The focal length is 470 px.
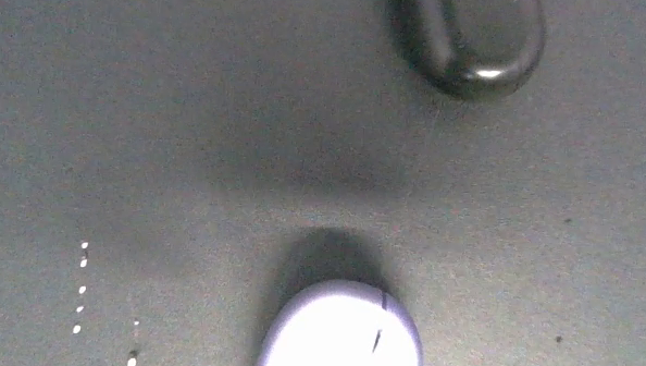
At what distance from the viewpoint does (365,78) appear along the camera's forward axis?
0.15 metres

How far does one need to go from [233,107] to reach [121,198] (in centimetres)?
4.5

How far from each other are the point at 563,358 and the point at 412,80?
10.6 cm

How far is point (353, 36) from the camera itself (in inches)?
5.87

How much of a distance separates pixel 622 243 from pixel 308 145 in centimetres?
11.0

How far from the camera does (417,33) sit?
0.14 meters

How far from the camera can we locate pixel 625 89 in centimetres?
15.0

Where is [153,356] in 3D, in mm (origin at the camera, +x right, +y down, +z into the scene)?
(-54, 55, 154)

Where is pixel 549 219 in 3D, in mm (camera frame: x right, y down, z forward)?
(75, 12, 152)

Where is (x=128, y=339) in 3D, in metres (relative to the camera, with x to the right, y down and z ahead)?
(-0.061, 0.049, 0.154)

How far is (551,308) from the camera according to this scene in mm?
154

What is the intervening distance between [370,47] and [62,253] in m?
0.12

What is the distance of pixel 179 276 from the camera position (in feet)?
0.50

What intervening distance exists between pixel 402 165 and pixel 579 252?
2.62 inches

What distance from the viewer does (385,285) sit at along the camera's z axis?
153mm

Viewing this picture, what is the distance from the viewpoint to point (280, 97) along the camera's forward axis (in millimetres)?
150

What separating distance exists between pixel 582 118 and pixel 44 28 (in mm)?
173

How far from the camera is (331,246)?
6.00 inches
